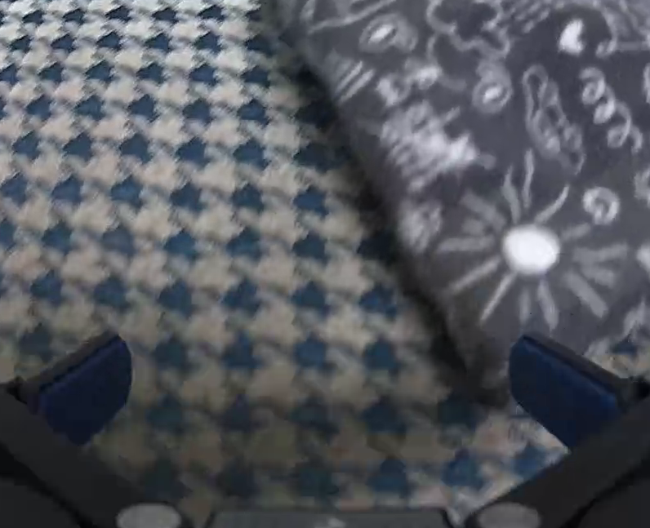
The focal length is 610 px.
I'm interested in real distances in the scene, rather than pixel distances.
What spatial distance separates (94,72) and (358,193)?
0.445 feet

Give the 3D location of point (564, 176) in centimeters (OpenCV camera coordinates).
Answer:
(8.0, -2.8, 19.0)

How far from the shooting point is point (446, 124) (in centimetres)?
18.6

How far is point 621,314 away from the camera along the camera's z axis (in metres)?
0.162

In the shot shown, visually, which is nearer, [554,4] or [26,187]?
[554,4]

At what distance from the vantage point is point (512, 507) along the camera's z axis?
6.6 centimetres

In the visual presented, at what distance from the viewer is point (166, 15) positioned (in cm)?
28.1

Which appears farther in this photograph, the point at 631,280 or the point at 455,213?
the point at 455,213

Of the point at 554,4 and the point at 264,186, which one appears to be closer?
the point at 554,4

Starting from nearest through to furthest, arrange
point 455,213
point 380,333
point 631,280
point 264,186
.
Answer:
point 631,280, point 455,213, point 380,333, point 264,186

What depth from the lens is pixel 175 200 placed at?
9.02 inches

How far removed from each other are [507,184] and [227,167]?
11.3 centimetres

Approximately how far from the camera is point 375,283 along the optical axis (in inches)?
8.74

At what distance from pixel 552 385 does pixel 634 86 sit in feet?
0.437

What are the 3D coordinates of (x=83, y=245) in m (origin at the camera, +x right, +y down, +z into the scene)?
(-0.090, -0.006, 0.215)

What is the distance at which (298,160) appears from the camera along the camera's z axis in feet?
0.809

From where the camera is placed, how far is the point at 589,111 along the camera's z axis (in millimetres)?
193

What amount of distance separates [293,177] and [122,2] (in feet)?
0.474

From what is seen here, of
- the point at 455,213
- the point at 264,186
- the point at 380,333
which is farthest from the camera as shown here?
the point at 264,186

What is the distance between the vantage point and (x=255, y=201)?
23.4cm

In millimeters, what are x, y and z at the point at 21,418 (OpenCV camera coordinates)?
(-45, 24, 81)

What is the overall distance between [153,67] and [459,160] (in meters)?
0.155

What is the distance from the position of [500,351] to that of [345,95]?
0.329 ft
